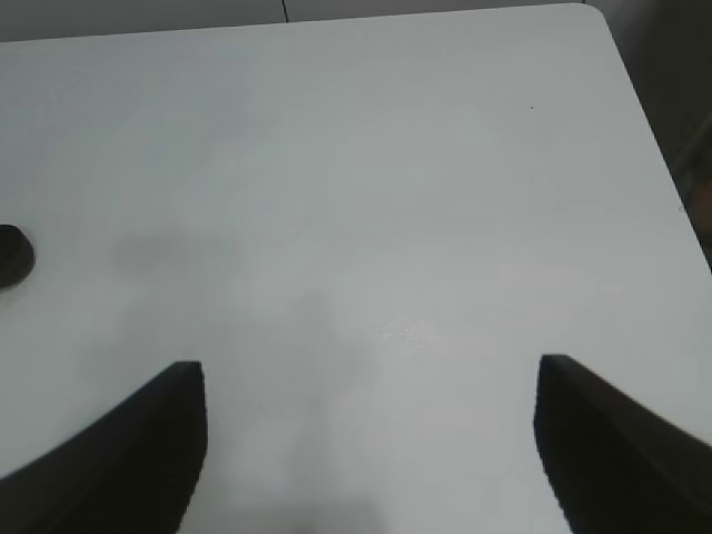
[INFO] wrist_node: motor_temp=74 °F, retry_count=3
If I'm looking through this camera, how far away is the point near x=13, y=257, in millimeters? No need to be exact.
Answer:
406
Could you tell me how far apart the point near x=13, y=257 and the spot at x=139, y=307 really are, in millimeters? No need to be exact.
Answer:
98
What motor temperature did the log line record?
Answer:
The log line recorded a motor temperature of 74 °F.
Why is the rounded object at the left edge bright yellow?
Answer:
It isn't yellow; the rounded object at the left edge is very dark, almost black.
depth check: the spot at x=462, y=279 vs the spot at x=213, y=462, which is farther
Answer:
spot at x=462, y=279
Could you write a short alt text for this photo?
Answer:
Two black gripper fingers reach over a mostly empty pale tabletop, with a dark rounded object just peeking in at the left.
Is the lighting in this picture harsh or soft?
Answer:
Soft and fairly even
